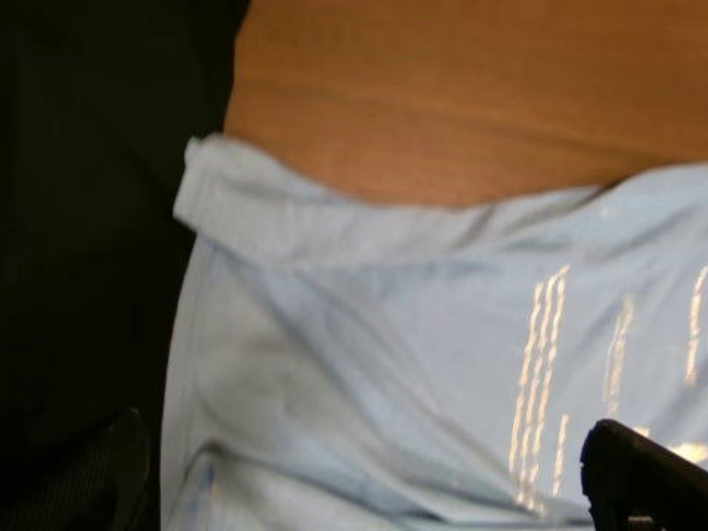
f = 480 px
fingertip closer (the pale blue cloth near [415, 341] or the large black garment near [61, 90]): the pale blue cloth
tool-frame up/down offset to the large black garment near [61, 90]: up by 44 mm
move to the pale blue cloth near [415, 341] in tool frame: right by 31 mm, down by 111 mm and forward by 191 mm
